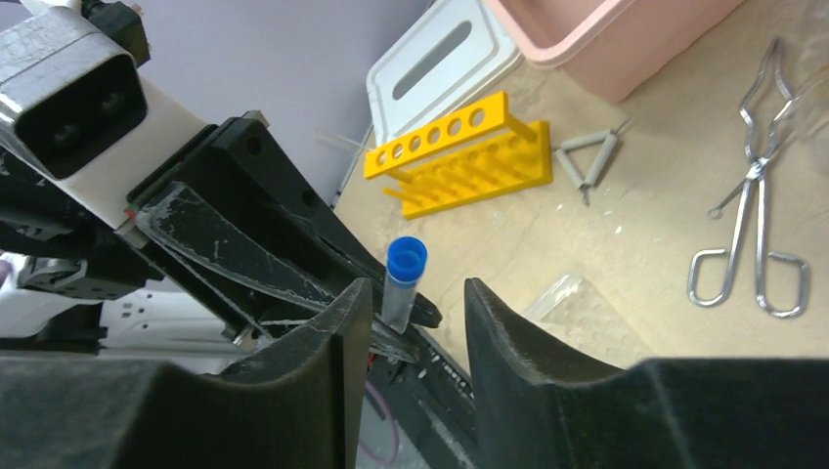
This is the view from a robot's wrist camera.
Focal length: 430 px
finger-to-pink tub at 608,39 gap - 0.314 m.
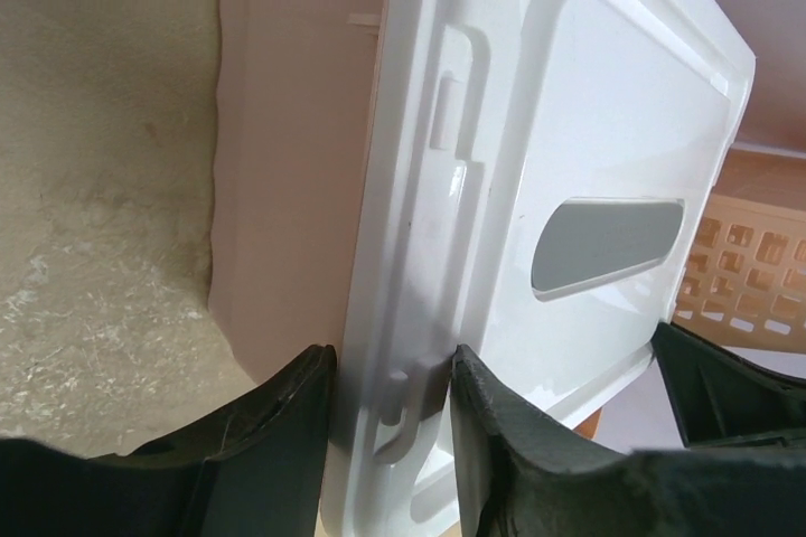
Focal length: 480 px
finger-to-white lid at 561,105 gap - 0.089 m.
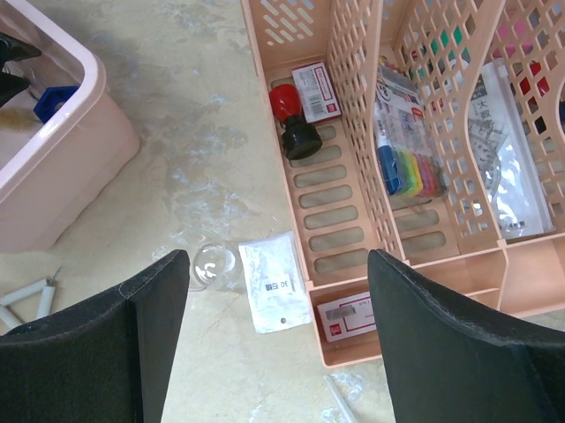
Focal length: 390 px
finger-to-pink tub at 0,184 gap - 0.253 m.
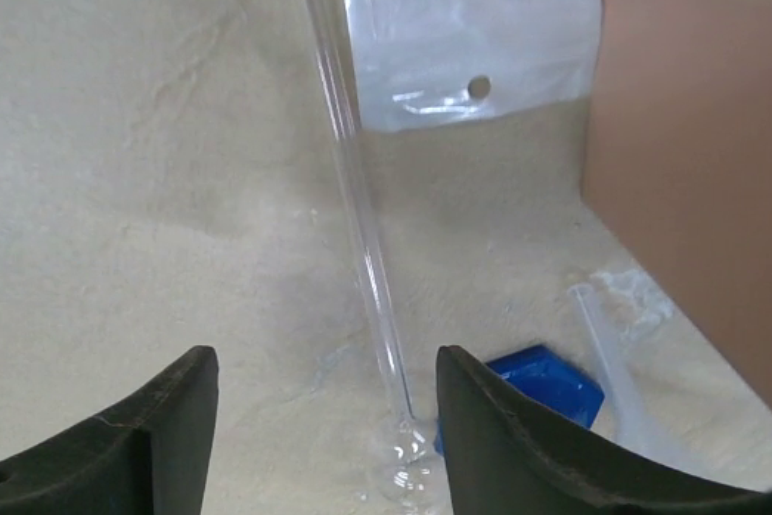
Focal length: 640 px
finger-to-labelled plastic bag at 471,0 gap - 0.089 m.
